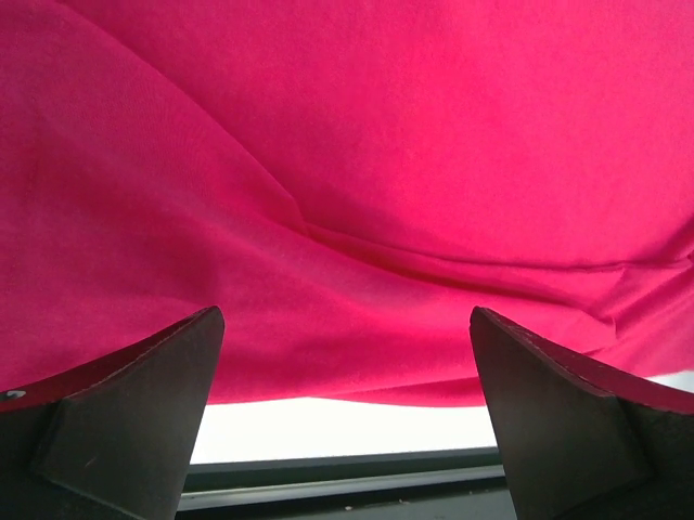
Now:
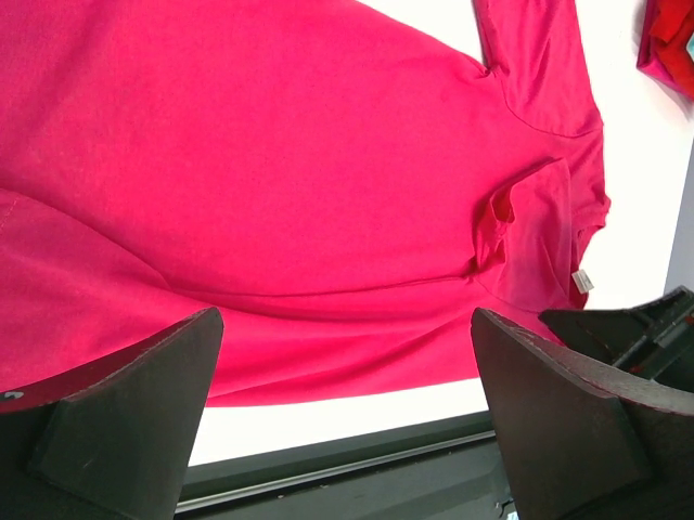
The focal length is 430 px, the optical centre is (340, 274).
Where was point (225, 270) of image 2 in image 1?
[386, 204]
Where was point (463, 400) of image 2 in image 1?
hidden
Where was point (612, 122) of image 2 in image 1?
out of view
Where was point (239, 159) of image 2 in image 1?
[449, 15]
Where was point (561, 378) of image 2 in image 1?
on the gripper
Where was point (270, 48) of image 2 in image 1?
out of view
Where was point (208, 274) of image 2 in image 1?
[361, 207]
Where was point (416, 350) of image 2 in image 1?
hidden
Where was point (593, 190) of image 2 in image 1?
out of view
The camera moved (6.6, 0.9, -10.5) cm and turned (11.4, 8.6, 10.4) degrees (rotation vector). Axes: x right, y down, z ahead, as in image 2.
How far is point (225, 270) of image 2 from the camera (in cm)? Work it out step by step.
In image 1: (386, 204)
Lens distortion: small
Corrected for the turn = (386, 204) rotated by (-11.4, -8.6, -10.4) degrees = (316, 289)
Disparity in x = 316 - 225 = 91 px
Pixels from centre = 316 - 340 = -24 px
Depth = (focal length · move right - pixels from centre · move ahead) / disparity = (430 · 6.6 - (-24) · (-10.5)) / 91 = (2838 - 252) / 91 = 2586 / 91 = 28.4 cm
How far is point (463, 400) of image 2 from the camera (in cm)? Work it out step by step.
In image 1: hidden, so can't triangulate
Depth by eye ≈ 44.6 cm
